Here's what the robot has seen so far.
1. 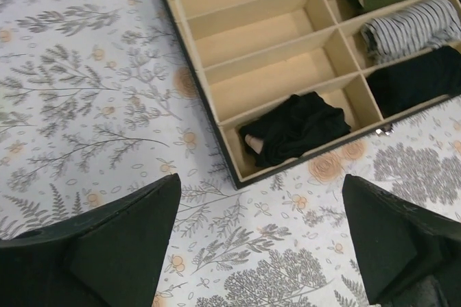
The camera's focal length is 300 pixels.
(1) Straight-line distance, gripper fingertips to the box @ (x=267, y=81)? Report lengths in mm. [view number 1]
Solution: 219 millimetres
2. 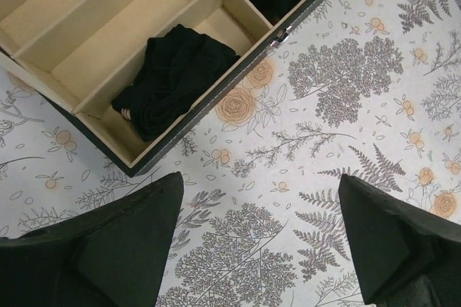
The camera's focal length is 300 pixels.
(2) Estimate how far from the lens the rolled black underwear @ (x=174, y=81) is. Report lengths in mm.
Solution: 210 millimetres
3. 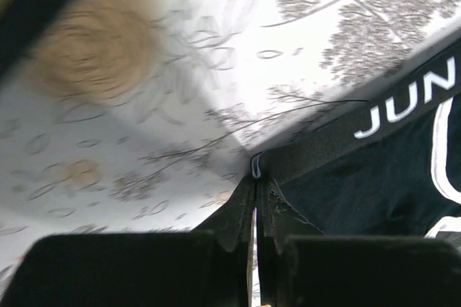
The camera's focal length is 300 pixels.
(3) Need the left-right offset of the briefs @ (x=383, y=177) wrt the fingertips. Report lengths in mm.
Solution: Right: 77 millimetres
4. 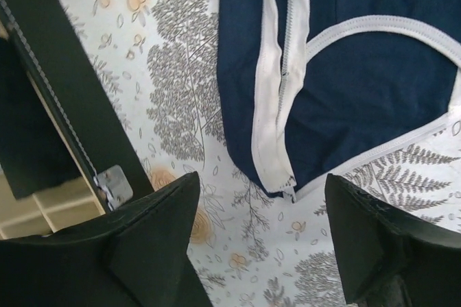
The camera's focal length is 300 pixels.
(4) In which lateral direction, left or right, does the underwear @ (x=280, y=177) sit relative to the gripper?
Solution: Right
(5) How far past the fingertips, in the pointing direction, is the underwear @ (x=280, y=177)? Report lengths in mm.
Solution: 25 millimetres
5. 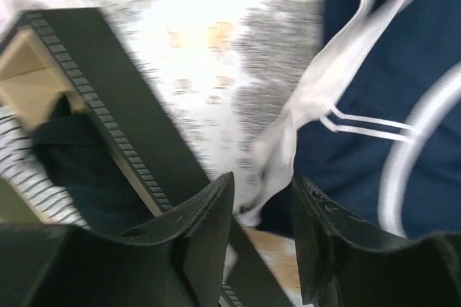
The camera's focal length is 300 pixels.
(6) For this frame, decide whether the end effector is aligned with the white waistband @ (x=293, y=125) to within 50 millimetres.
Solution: Yes
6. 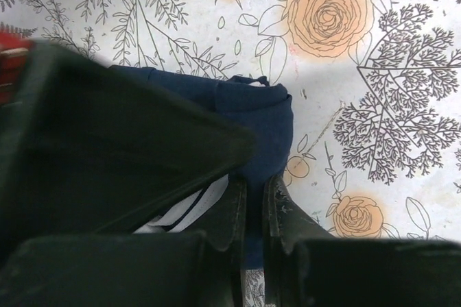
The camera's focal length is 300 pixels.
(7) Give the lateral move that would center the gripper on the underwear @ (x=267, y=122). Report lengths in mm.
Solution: Right: 4 millimetres
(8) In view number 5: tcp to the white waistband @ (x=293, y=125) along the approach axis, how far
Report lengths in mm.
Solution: 30 millimetres
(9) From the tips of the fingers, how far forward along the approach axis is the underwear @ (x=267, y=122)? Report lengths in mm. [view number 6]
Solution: 12 millimetres
